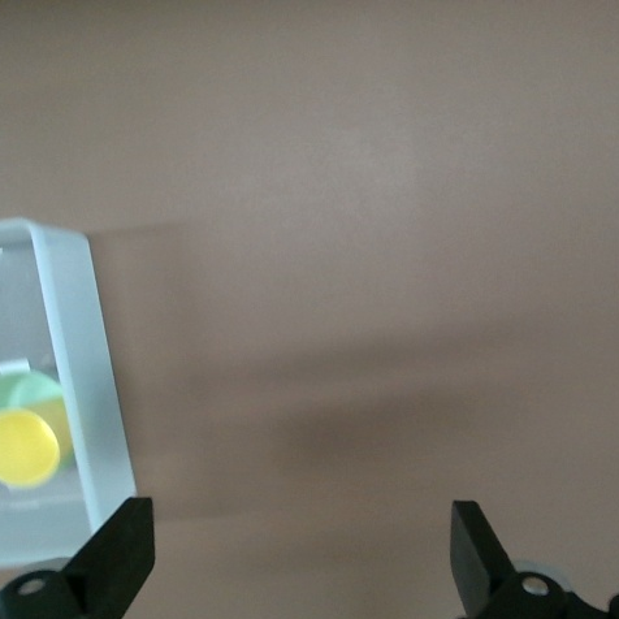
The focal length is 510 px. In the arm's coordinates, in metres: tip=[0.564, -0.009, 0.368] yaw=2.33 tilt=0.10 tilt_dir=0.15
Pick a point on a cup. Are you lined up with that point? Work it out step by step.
Cup: pixel (16, 416)
Spot straight below the gripper: (347, 315)
Error right in the picture ≈ -0.320 m
Error up in the picture ≈ -0.081 m
Picture right, in the arm's axes = (cos(yaw), sin(yaw)) = (cos(2.33), sin(2.33)) = (-0.688, 0.725)
Picture up, in the arm's axes = (-sin(yaw), cos(yaw)) = (-0.725, -0.688)
Move = error right × picture right + error up × picture up = -0.320 × (-0.688, 0.725) + (-0.081) × (-0.725, -0.688) = (0.279, -0.176) m
New position = tip + move = (0.564, -0.009) + (0.279, -0.176) = (0.843, -0.185) m
Distance to move = √(0.279² + (-0.176)²) = 0.330 m
Lined up (within 0.02 m)? 0.330 ≥ 0.02, so no
